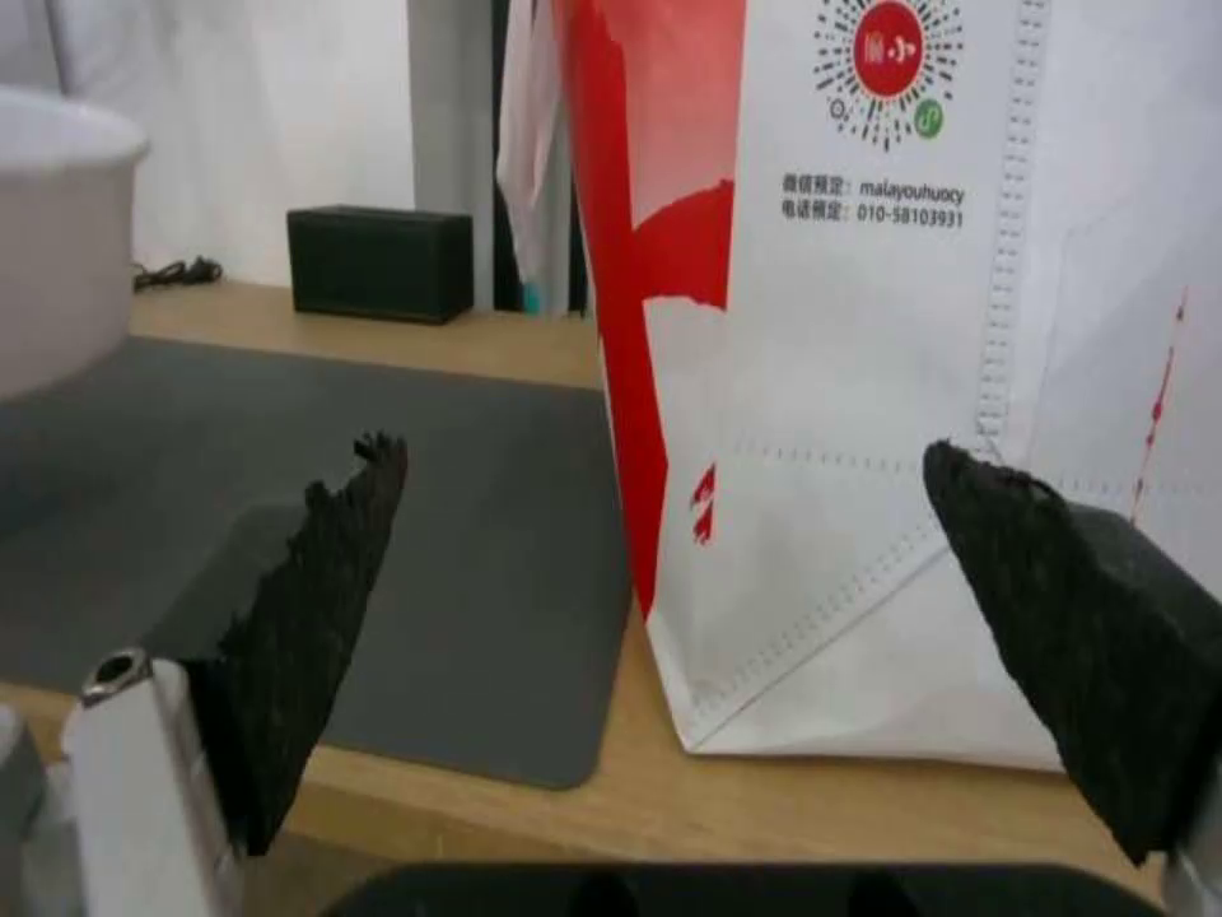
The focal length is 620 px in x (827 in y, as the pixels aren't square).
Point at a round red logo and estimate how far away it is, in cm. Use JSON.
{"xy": [889, 57], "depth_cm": 19.1}
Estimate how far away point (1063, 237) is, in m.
0.195
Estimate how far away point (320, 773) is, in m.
0.242
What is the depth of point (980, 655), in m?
0.230
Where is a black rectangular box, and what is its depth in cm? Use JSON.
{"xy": [379, 261], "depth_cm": 77.0}
